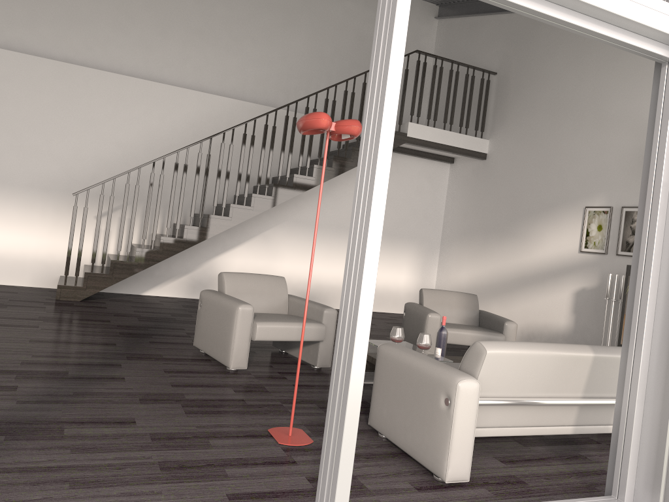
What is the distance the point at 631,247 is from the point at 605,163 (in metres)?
1.13

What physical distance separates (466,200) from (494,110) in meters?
1.51

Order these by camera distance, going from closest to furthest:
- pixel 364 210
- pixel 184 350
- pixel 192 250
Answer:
pixel 364 210
pixel 184 350
pixel 192 250

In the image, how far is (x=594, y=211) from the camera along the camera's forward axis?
7172mm

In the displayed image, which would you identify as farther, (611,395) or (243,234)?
(243,234)

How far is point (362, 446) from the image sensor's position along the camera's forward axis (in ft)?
10.6

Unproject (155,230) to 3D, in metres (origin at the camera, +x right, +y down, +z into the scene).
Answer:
(-2.25, 0.02, 7.27)

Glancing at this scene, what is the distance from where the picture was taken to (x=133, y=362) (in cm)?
442

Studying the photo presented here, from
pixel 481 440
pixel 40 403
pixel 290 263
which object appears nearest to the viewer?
pixel 40 403

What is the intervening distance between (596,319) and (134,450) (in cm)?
587

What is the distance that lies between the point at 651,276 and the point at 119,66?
8.27 m

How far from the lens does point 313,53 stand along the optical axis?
400 inches

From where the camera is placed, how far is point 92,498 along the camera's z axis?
2270 mm

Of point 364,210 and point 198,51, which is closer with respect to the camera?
point 364,210

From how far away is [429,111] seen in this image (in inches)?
347

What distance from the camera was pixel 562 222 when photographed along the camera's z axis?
7656 millimetres

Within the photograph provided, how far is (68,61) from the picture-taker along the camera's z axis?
8.61 m

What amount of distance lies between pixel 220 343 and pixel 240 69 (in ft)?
20.3

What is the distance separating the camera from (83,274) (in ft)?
23.6

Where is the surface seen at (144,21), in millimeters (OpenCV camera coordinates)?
(-2963, -3224, 9008)

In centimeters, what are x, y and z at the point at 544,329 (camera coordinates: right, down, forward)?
(280, 135, 771)

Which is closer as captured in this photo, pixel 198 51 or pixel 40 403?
pixel 40 403

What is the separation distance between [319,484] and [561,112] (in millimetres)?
7054
